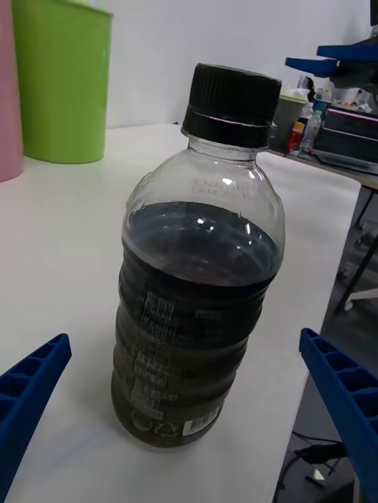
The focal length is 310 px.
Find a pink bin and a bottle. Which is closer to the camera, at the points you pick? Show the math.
Pink bin: at (11, 137), depth ≈ 40.8 cm
Bottle: at (201, 248), depth ≈ 10.7 cm
Depths: 10.7 < 40.8
Closer to the camera: bottle
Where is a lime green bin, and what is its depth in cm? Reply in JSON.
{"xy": [62, 60], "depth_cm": 43.3}
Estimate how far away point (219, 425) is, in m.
0.19
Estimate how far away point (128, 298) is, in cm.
12.9
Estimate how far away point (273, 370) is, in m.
0.23
